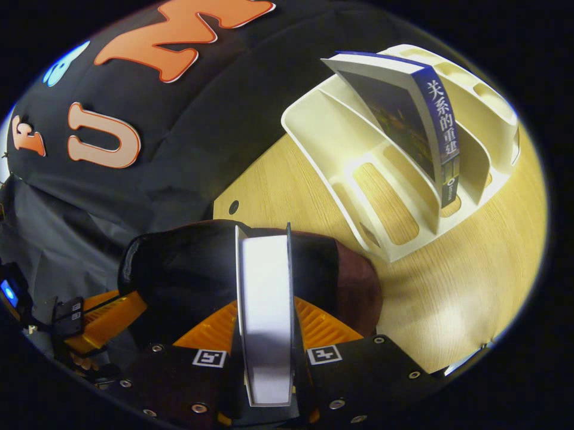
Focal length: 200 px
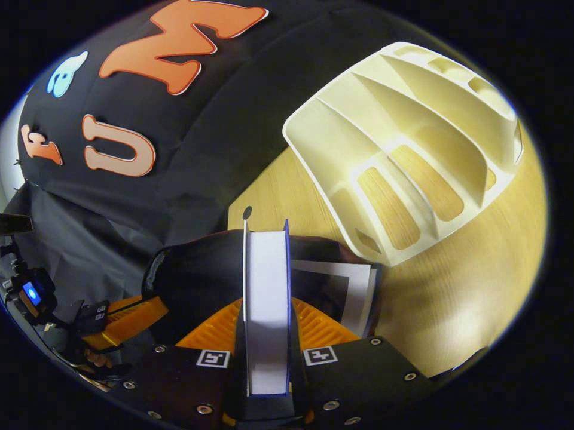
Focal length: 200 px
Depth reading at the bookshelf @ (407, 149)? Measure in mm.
281
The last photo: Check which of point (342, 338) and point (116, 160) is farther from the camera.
point (116, 160)
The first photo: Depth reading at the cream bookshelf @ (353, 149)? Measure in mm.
326
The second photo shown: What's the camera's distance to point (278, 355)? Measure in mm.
94
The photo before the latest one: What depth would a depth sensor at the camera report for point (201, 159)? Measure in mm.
522
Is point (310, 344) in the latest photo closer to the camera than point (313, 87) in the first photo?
Yes
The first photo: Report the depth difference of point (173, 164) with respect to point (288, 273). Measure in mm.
378
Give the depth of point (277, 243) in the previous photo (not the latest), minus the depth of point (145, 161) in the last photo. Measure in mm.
-338
